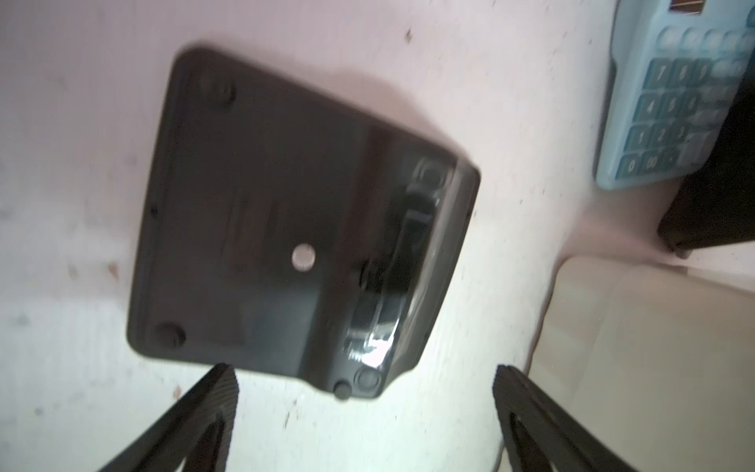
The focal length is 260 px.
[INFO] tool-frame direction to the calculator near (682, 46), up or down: up
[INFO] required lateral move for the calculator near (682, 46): right
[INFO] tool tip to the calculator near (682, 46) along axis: 12.2cm
